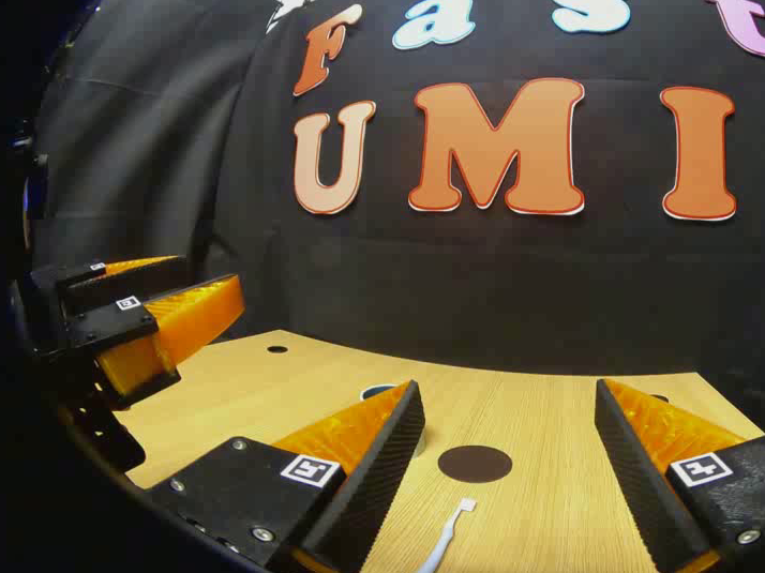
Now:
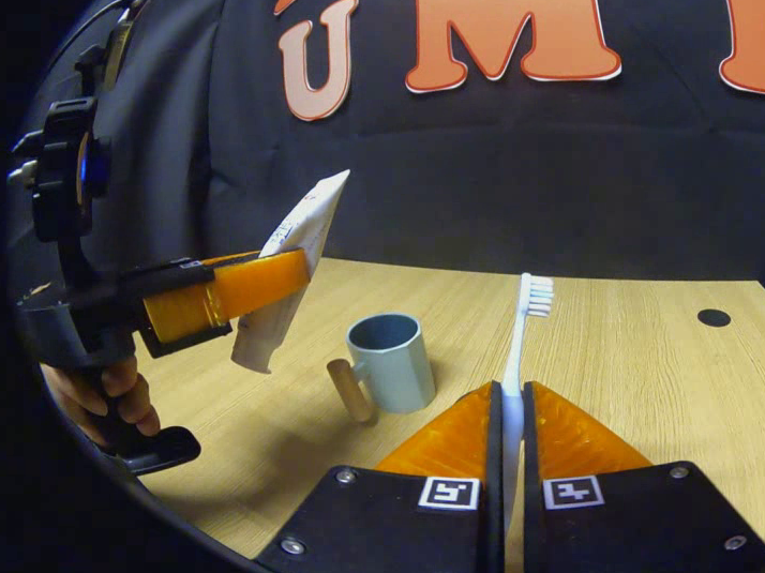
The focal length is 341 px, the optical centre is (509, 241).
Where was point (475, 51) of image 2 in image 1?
[469, 181]
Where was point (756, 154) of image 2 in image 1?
[693, 269]
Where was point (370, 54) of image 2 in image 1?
[380, 163]
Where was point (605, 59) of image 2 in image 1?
[572, 197]
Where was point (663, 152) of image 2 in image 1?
[614, 272]
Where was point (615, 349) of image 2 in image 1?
[569, 426]
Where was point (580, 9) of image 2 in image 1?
[557, 149]
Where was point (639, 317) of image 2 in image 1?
[590, 403]
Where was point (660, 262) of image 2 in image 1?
[610, 361]
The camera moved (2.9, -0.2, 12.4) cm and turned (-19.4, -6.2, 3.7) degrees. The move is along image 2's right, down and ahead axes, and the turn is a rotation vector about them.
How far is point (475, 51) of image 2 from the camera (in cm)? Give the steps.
Match in image 1: (469, 181)
Lens distortion: too large to triangulate
Depth ≈ 47.6 cm
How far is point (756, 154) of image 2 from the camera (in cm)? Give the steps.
Match in image 1: (693, 269)
Lens distortion: too large to triangulate
Depth ≈ 41.3 cm
